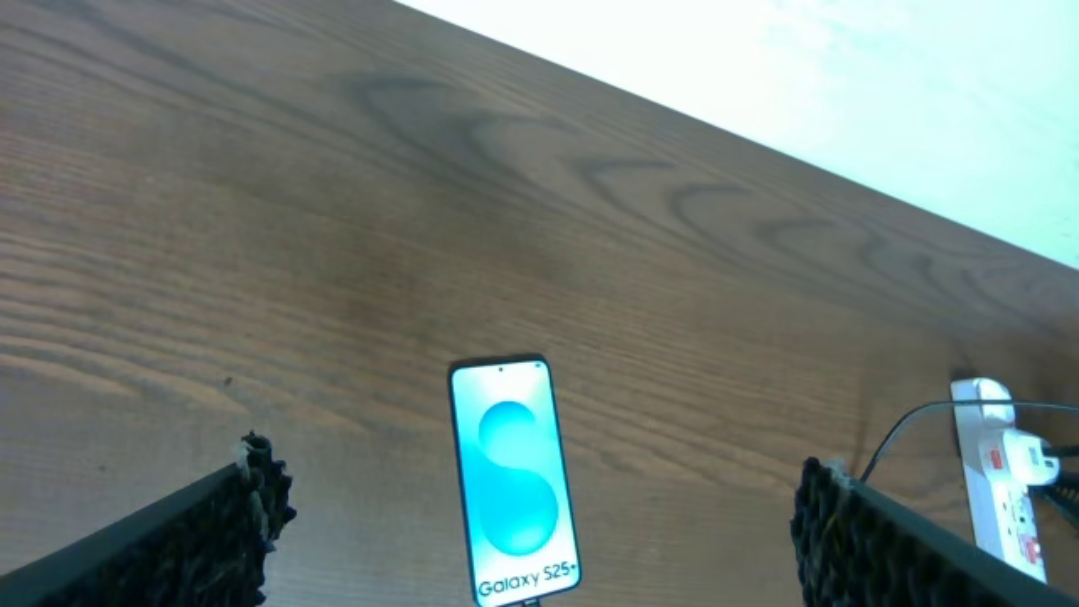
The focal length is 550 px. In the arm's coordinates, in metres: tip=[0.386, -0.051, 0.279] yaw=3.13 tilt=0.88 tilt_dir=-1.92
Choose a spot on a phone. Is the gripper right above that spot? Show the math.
Phone: pixel (511, 462)
Where the gripper would land: (371, 502)
Gap right in the image ~ 0.089 m
Gap up in the image ~ 0.027 m
Image right, in the arm's axes = (cos(yaw), sin(yaw)) = (cos(3.13), sin(3.13)) = (-1.000, 0.012)
Image up, in the arm's axes = (-sin(yaw), cos(yaw)) = (-0.012, -1.000)
Move = gap right * image right + gap up * image up = 0.089 * (-1.000, 0.012) + 0.027 * (-0.012, -1.000) = (-0.089, -0.026) m
Target = tip + move = (0.386, -0.051) + (-0.089, -0.026) = (0.297, -0.077) m
Distance to move = sqrt((-0.089)**2 + (-0.026)**2) = 0.093 m
Lined up (within 0.02 m)? 0.093 >= 0.02, so no
